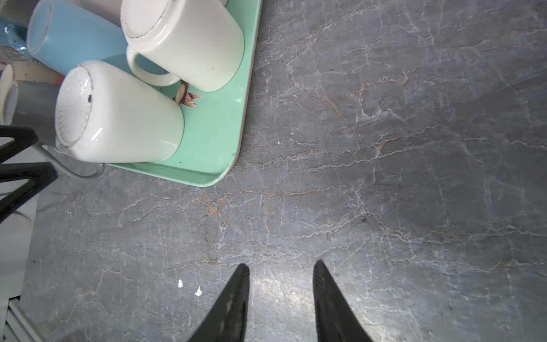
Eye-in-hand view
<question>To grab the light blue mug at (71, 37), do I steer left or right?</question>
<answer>left</answer>
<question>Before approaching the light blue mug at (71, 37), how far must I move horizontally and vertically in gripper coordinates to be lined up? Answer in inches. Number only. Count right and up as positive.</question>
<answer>-8.1, 4.2</answer>
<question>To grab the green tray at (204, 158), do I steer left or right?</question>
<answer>left</answer>
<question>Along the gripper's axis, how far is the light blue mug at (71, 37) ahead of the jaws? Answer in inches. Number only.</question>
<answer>6.6</answer>
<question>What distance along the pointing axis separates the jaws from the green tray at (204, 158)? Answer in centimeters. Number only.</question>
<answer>14.4</answer>
